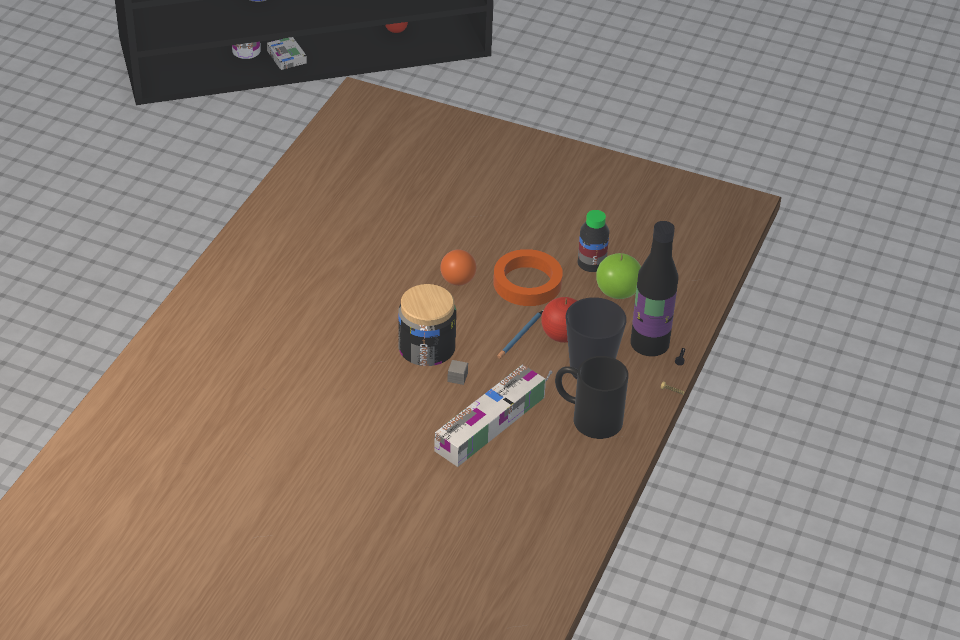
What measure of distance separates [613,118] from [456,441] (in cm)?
211.9

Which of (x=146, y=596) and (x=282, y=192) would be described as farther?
(x=282, y=192)

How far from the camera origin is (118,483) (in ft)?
8.753

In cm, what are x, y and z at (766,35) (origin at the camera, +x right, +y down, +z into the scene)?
(74.7, -74.1, 495.3)

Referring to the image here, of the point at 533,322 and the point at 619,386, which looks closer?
the point at 619,386

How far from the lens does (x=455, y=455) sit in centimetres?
269.7

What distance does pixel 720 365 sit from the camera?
13.257ft

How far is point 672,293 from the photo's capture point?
281.2 centimetres

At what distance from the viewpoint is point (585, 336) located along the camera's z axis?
2.761 metres

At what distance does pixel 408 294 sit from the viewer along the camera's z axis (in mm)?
2828

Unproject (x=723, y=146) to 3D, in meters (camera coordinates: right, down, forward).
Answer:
(0.589, -0.420, 4.600)

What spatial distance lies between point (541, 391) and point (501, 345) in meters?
0.132

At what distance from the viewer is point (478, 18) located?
484.0 cm

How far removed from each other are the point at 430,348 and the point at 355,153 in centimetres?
53.9

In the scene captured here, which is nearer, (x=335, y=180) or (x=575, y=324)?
(x=575, y=324)

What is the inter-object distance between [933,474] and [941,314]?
0.489m

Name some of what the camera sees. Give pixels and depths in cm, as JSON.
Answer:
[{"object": "pen", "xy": [519, 335], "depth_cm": 290.3}]

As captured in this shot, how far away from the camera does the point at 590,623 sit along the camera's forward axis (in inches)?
138.81
